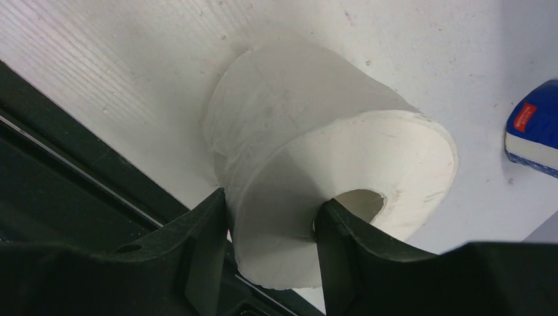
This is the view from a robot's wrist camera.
To give the white roll at (316, 135) more sideways clearance from the blue-wrapped paper towel roll at (532, 126), which way should the white roll at (316, 135) be slid in the image, left or right?
left
Splitting the image with a vertical line between the white roll at (316, 135) and the blue-wrapped paper towel roll at (532, 126), is the white roll at (316, 135) in the right or left part?
left
